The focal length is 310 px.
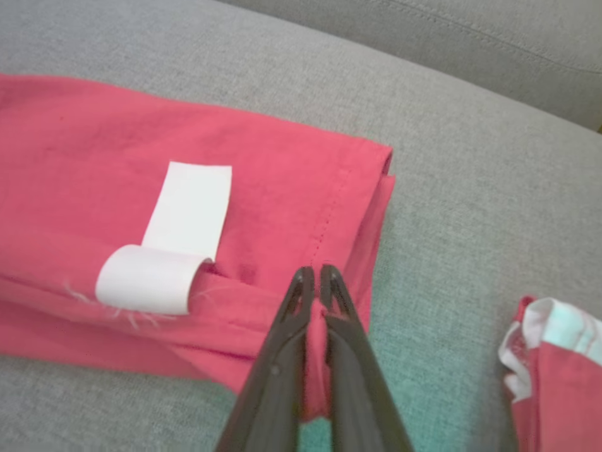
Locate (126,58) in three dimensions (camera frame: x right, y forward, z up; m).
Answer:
(-0.100, 0.187, 0.096)

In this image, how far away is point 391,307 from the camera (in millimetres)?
129

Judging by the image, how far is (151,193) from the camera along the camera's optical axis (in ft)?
0.431

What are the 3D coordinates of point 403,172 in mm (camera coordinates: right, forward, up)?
(54, 164, 28)

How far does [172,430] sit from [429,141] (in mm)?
184

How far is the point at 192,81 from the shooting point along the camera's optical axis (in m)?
0.182

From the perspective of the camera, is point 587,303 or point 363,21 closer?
point 587,303

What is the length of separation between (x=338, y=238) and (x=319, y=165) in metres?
0.038

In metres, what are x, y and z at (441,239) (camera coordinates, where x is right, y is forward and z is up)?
(0.067, 0.147, -0.006)

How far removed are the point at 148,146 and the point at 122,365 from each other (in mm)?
91

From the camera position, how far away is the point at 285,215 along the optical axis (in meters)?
0.128

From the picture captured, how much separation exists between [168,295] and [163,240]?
0.033 metres

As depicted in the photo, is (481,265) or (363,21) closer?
(481,265)

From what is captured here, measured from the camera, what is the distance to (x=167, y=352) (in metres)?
0.111

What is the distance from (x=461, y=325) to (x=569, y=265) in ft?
0.241

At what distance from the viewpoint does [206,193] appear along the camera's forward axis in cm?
13.0

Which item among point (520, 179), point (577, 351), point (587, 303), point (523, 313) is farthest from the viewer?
point (520, 179)

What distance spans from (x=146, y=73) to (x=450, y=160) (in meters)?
0.177

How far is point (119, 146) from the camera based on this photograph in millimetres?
141

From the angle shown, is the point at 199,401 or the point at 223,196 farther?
the point at 223,196

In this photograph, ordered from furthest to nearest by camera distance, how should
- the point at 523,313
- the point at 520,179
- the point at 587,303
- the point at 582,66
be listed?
1. the point at 582,66
2. the point at 520,179
3. the point at 587,303
4. the point at 523,313

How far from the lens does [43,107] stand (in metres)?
0.148

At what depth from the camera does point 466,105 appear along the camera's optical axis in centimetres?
20.4
